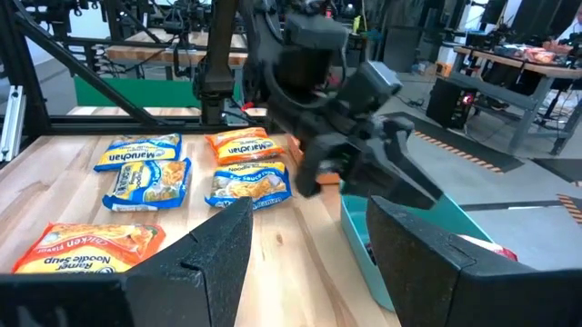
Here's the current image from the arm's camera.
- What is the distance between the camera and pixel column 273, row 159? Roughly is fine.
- Maybe 63 centimeters.
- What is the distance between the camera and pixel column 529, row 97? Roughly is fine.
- Maybe 278 centimeters.
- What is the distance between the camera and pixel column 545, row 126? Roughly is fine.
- Maybe 311 centimeters.
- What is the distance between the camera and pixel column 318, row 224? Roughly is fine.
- Maybe 46 centimeters.
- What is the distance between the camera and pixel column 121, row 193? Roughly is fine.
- Maybe 44 centimeters.
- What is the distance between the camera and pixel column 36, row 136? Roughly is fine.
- Maybe 61 centimeters.
